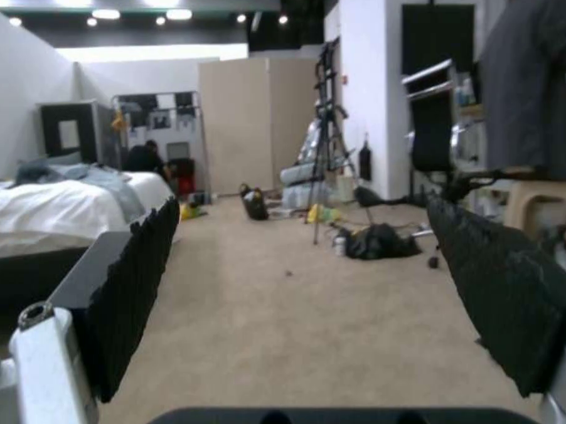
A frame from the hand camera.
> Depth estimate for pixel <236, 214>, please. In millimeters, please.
approx. 4082 millimeters
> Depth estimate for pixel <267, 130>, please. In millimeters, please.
approx. 6169 millimeters
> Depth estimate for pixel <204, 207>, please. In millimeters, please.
approx. 4781 millimeters
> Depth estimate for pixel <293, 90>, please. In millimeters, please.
approx. 6287 millimeters
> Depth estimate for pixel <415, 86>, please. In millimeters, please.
approx. 2044 millimeters
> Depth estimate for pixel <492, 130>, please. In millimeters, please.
approx. 1516 millimeters
